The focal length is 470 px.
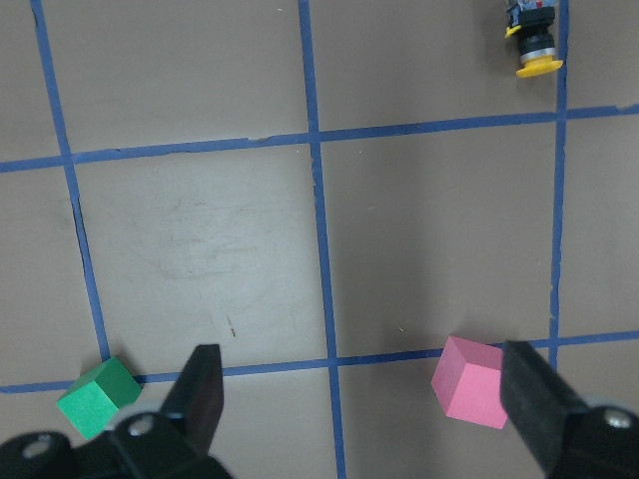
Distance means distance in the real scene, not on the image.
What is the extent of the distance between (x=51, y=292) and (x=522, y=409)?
0.481 meters

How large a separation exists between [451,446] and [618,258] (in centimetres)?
27.1

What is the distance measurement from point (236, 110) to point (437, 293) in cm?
27.2

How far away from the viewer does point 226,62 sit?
42.9 cm

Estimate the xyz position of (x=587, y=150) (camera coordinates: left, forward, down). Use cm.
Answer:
(-25.5, 45.6, -8.6)

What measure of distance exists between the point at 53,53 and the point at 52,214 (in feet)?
0.492

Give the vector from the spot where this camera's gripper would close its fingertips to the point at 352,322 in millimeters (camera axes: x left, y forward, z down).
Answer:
(-15, 330, 50)

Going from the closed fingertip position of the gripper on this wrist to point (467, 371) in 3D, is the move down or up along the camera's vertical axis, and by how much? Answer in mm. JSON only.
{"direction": "down", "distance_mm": 87}

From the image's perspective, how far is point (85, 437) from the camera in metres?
0.510

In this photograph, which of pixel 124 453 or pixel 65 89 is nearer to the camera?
pixel 124 453

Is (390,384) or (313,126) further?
(390,384)

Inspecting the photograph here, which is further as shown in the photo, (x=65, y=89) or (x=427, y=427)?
(x=427, y=427)

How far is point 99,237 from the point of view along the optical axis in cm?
46.2

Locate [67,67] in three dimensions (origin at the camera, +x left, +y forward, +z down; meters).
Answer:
(0.239, 0.426, -0.157)

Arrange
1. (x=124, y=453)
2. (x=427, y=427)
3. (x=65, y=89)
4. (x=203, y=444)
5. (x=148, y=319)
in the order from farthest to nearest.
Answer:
(x=427, y=427) → (x=148, y=319) → (x=65, y=89) → (x=203, y=444) → (x=124, y=453)

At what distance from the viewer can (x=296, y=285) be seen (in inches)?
18.85

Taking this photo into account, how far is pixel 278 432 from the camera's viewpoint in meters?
0.516

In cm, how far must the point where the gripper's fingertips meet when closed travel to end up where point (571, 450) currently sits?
7.9

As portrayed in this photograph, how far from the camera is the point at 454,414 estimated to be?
1.467 ft

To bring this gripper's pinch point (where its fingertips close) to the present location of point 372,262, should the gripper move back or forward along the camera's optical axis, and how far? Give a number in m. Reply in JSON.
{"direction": "forward", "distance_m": 0.316}

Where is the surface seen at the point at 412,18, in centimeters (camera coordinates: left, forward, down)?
(-7.8, 42.6, -20.1)

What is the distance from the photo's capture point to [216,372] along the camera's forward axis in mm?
136

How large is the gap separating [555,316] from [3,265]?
0.570 metres

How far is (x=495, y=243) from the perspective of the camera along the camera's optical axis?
18.66 inches

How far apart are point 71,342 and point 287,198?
274 millimetres

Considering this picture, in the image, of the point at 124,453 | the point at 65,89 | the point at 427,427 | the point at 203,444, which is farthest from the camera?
the point at 427,427

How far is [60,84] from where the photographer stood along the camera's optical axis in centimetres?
42.9
